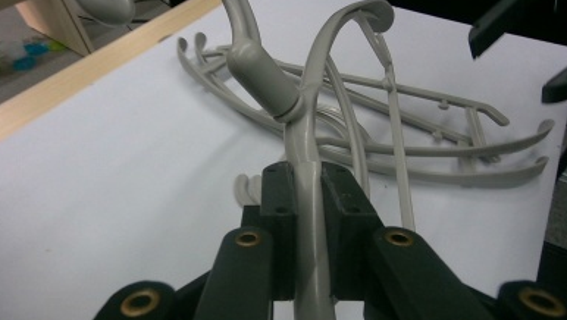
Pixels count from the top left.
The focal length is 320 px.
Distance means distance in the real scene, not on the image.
d(pixel (384, 193), pixel (431, 226))	4.9cm
pixel (53, 47) depth (from camera)	158.1cm
pixel (419, 112) camera distance	36.6cm
pixel (425, 282) depth (from camera)	5.8cm
